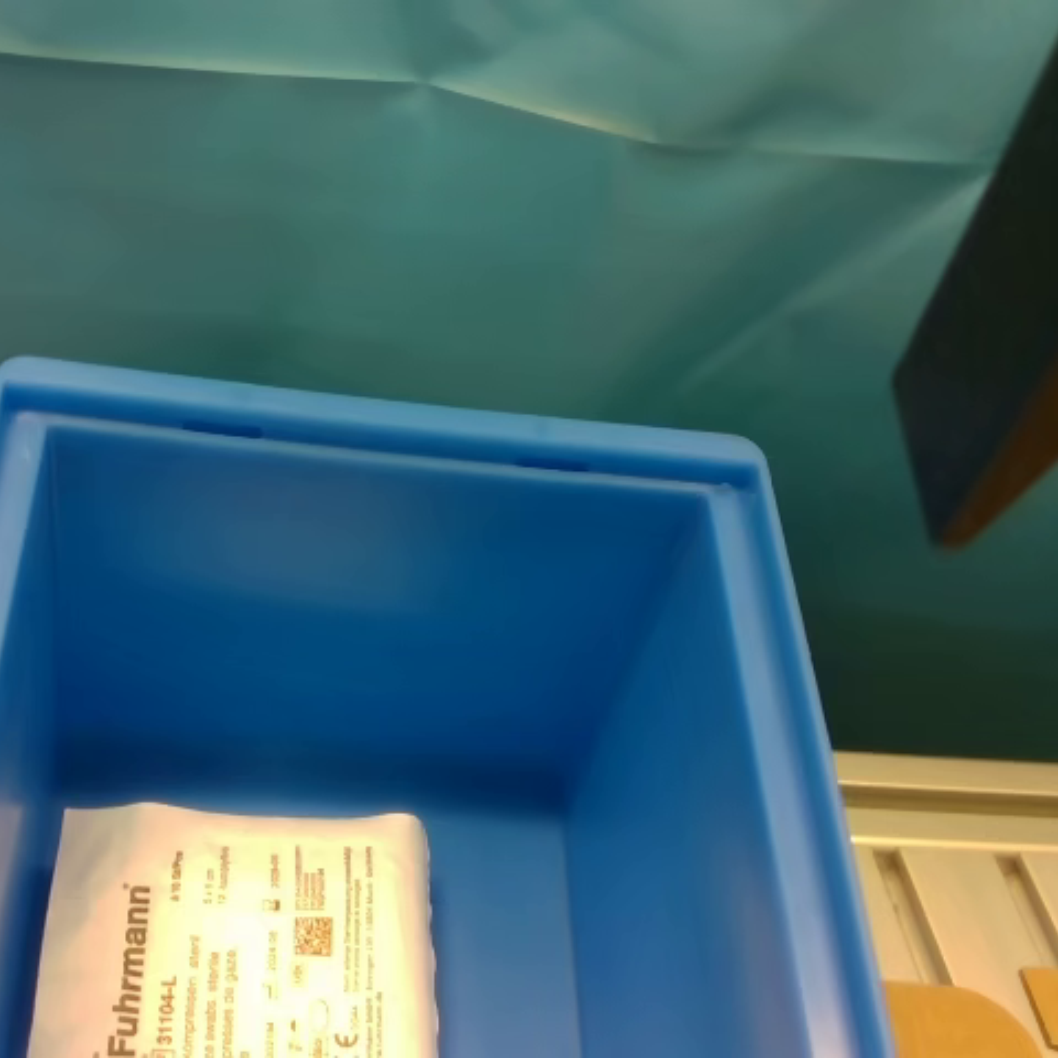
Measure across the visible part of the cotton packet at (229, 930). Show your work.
Real size ~ 8.0 cm
Edges: (45, 930), (428, 930)
Size in pixels = 428 - 45 = 383 px
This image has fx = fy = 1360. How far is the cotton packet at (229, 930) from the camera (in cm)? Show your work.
Distance from the camera = focal length * real size / size in pixels = 1360 * 8.0 / 383 = 28.4 cm
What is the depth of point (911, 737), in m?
0.613
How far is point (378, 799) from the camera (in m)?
0.336
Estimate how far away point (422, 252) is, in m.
0.405
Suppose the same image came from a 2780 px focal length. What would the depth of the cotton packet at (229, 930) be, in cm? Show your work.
Distance from the camera = focal length * real size / size in pixels = 2780 * 8.0 / 383 = 58.1 cm
